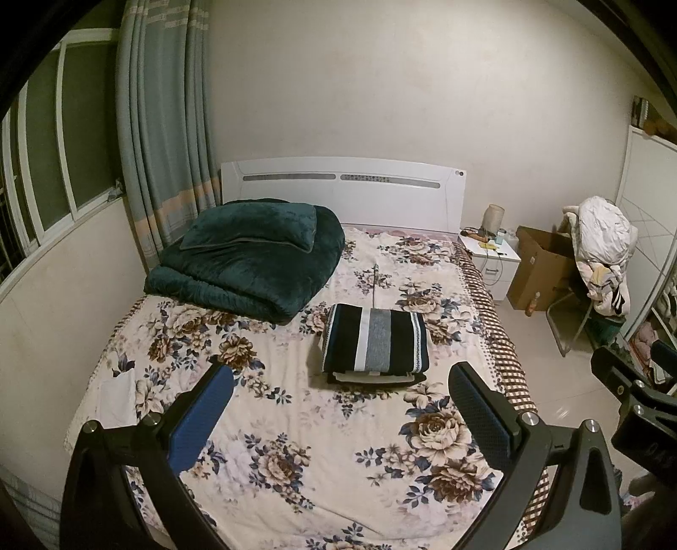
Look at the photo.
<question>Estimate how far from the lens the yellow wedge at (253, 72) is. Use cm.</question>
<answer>no yellow wedge in view</answer>
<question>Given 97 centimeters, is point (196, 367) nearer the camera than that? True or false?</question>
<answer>true</answer>
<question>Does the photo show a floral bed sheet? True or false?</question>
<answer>true</answer>
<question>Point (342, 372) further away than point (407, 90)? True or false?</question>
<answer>false</answer>
